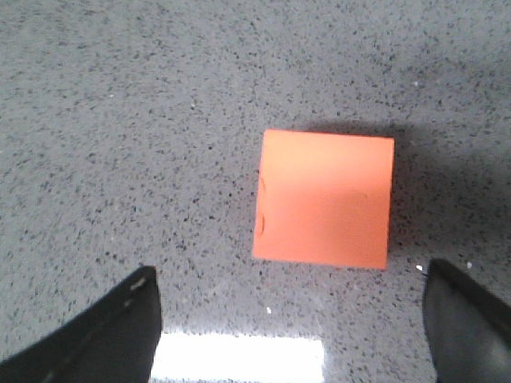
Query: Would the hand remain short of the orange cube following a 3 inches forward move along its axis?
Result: Yes.
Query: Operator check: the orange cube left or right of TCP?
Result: Right.
